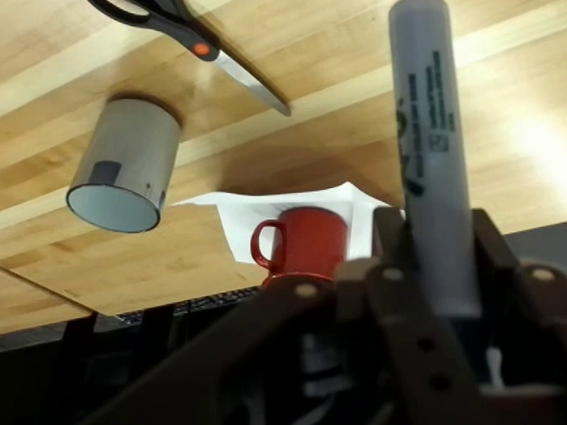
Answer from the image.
Suppose two grippers wait at opposite side edges of the image. Which one, right or left, has the shorter reach to the grey cylindrical container near x=118, y=188?
[A] right [B] left
Answer:
[B] left
Is the grey cylindrical container near x=118, y=188 lost if only the right half of the frame is kept?
[A] yes [B] no
Answer:
[A] yes
